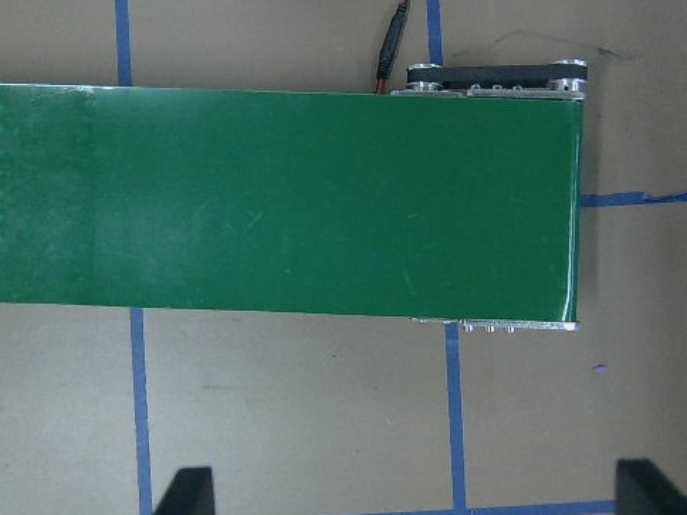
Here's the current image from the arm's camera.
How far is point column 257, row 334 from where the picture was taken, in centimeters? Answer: 52.0 cm
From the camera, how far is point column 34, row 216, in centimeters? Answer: 45.5 cm
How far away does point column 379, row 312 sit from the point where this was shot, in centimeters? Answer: 44.8 cm
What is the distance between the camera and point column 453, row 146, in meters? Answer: 0.442 m
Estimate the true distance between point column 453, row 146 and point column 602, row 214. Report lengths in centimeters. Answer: 14.9 cm
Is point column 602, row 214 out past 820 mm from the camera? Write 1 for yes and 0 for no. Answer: 0
